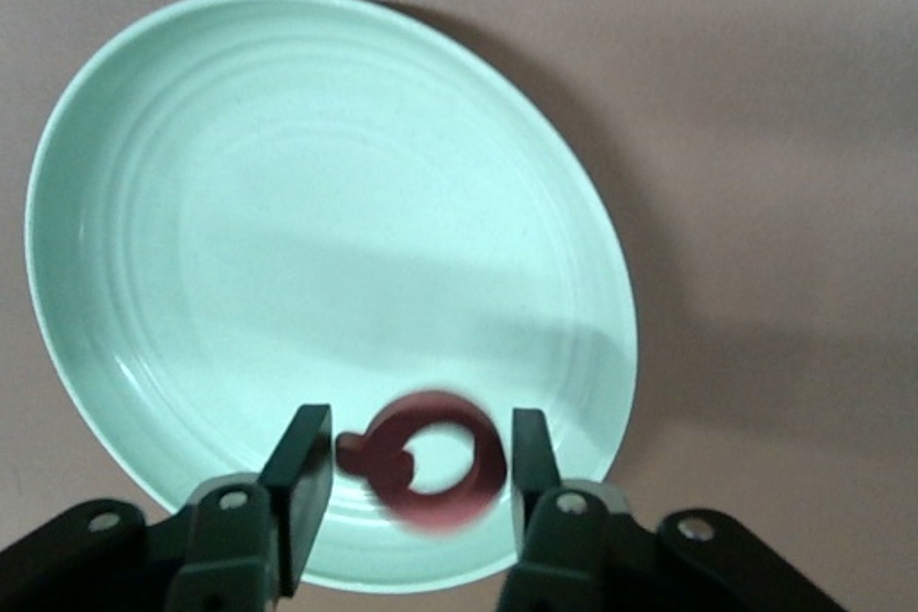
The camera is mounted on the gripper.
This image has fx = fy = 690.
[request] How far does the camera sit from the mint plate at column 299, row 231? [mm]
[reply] 226 mm.
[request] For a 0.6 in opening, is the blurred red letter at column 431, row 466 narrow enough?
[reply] Nope.
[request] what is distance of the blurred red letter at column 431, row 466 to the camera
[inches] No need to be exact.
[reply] 9 in.
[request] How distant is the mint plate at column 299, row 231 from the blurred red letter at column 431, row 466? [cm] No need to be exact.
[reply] 9 cm.
